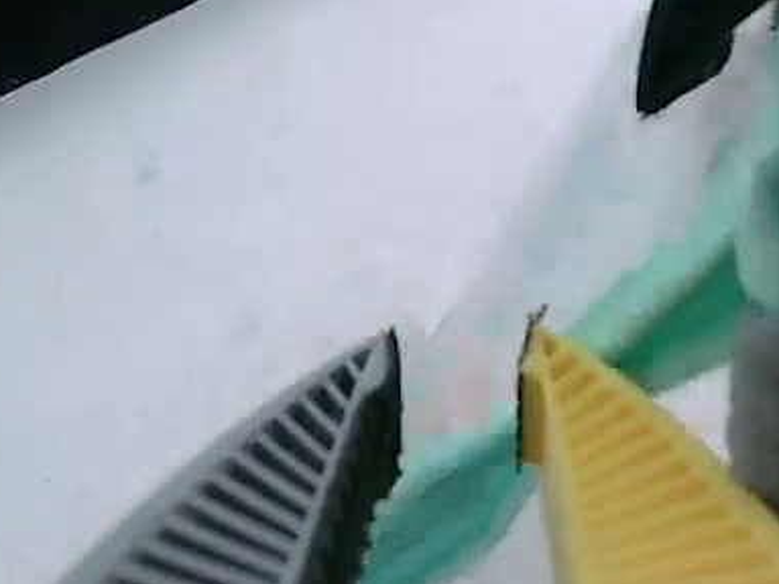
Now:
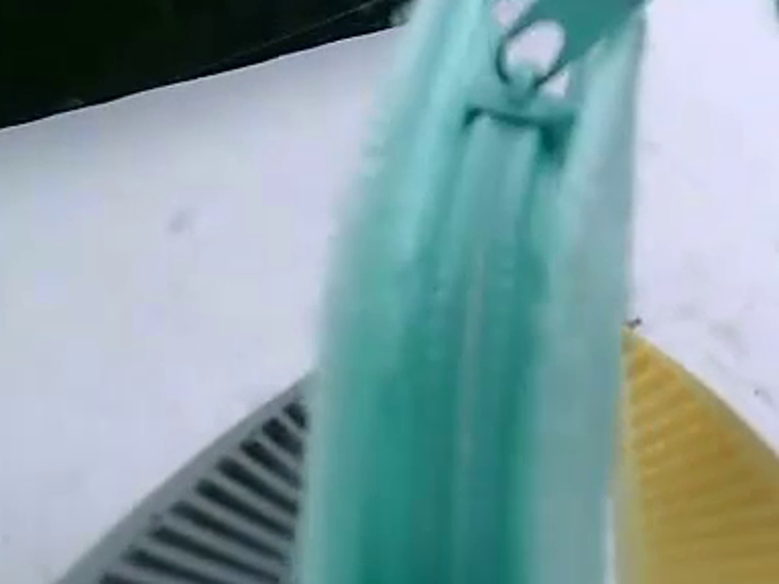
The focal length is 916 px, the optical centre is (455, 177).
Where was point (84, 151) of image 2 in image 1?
[37, 125]
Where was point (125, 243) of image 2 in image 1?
[93, 207]
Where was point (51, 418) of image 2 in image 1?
[53, 385]
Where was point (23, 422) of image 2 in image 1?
[27, 393]
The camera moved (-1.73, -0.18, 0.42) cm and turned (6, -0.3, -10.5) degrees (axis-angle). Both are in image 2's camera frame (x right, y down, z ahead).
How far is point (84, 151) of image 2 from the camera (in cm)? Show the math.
Match in image 1: (37, 125)
Lens distortion: small
Corrected for the turn = (37, 125) rotated by (-6, 0.3, 10.5) degrees = (52, 146)
Disparity in x = 52 - 84 = -32 px
Pixels from centre = 52 - 455 = -403 px
Depth = (focal length × move right - pixels from centre × move ahead) / disparity = (916 × (-1.73) - (-403) × 0.42) / (-32) = (-1584.68 - (-169.26)) / (-32) = -1415.42 / (-32) = 44.2 cm
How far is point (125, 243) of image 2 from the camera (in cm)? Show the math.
Match in image 1: (93, 207)
Lens distortion: small
Corrected for the turn = (93, 207) rotated by (-6, 0.3, 10.5) degrees = (88, 236)
Disparity in x = 88 - 125 = -37 px
Pixels from centre = 88 - 455 = -367 px
Depth = (focal length × move right - pixels from centre × move ahead) / disparity = (916 × (-1.73) - (-367) × 0.42) / (-37) = (-1584.68 - (-154.14)) / (-37) = -1430.54 / (-37) = 38.7 cm
